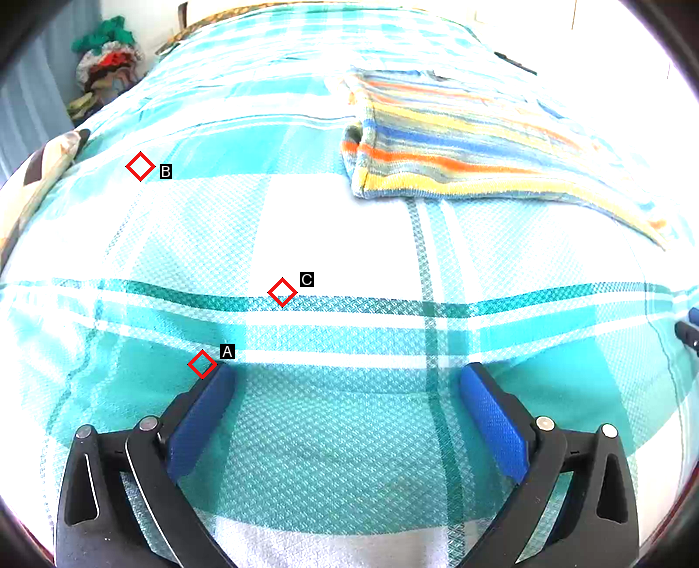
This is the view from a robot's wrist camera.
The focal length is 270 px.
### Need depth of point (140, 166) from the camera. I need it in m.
~0.159 m

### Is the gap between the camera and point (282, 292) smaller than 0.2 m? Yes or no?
yes

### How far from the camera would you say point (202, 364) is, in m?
~0.086 m

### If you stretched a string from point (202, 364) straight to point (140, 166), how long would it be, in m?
~0.191 m

